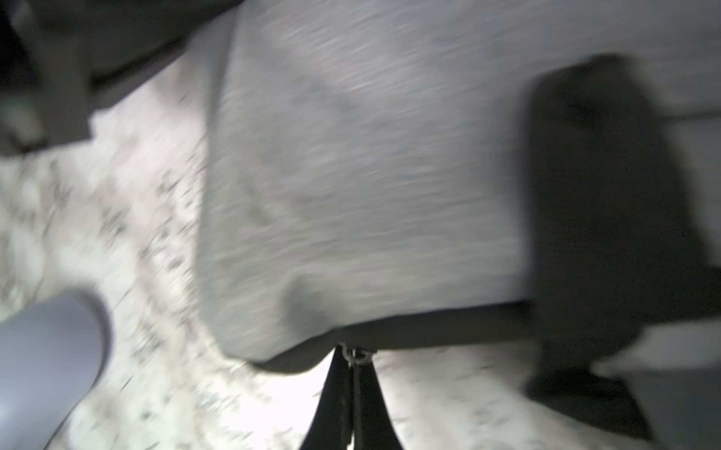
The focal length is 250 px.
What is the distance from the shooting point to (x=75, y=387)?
0.454 feet

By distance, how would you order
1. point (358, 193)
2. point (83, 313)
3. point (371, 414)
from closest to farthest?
point (371, 414) < point (358, 193) < point (83, 313)

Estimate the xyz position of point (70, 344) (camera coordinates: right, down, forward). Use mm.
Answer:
(-155, 62, 137)

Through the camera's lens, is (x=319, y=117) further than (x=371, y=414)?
Yes

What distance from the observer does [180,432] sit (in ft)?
0.444

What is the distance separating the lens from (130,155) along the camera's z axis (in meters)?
0.161

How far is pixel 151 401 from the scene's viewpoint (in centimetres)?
14.0

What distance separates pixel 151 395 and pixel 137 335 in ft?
0.104

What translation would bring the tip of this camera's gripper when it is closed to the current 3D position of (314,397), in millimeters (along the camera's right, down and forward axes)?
(-20, 30, 29)

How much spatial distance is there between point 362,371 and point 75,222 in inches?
8.10

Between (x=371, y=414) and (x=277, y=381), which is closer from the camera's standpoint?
(x=371, y=414)

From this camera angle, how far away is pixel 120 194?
0.159 meters

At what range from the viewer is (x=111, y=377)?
146 mm

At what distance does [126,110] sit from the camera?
6.49 inches

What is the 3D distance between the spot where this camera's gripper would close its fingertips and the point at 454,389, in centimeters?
5.3

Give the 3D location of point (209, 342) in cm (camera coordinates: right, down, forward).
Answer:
(-7.9, 6.1, 13.8)

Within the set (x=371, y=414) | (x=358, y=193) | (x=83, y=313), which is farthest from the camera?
(x=83, y=313)

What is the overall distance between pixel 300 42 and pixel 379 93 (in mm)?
41

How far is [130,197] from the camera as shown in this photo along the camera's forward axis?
0.515 ft

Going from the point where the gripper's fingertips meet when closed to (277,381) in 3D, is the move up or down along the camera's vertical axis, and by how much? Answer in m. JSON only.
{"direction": "down", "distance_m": 0.025}

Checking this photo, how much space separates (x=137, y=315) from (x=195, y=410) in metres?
0.062

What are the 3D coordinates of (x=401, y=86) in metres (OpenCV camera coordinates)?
(0.017, -0.044, 0.089)

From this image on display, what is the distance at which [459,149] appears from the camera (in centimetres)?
8.1

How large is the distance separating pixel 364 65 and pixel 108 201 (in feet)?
0.585

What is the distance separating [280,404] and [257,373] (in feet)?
0.061

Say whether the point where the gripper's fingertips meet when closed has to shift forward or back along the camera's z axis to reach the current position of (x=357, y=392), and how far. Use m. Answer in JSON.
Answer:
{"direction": "back", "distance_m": 0.024}

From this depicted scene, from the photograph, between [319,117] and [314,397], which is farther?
[314,397]
